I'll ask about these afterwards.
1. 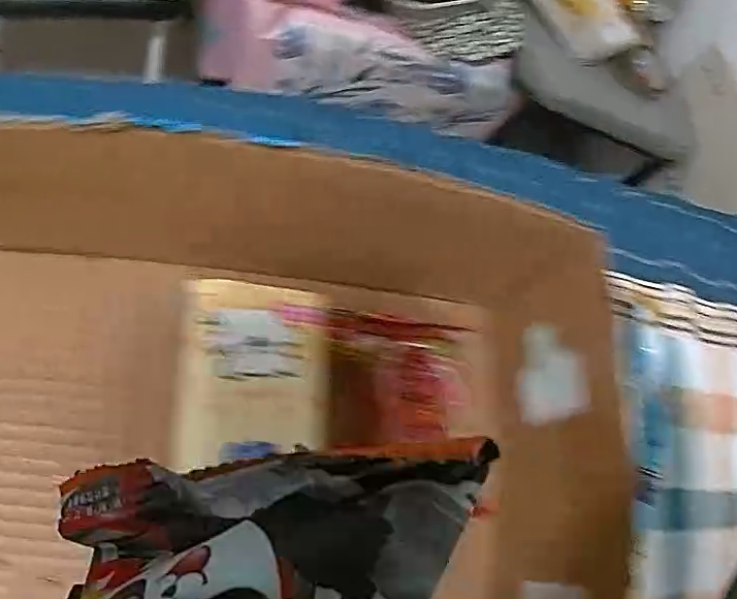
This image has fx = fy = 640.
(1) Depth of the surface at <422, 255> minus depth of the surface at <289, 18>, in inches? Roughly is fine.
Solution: -24 inches.
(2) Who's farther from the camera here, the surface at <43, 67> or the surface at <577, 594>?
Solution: The surface at <43, 67>.
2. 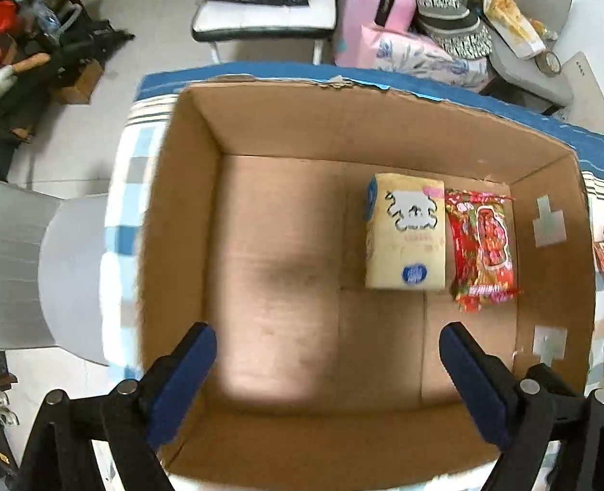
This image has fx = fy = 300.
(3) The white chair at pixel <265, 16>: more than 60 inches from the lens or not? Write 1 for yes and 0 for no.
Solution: 0
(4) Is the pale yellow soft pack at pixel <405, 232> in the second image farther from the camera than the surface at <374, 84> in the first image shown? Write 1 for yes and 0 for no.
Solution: 0
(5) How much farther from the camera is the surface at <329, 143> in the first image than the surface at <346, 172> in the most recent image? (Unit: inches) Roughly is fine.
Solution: 5 inches.
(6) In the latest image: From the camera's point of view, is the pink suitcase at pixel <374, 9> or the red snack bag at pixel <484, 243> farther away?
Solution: The pink suitcase.
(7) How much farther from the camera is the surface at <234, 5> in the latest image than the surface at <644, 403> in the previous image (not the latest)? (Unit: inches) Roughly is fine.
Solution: 10 inches.
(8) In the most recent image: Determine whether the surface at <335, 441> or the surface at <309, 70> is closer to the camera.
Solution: The surface at <335, 441>.
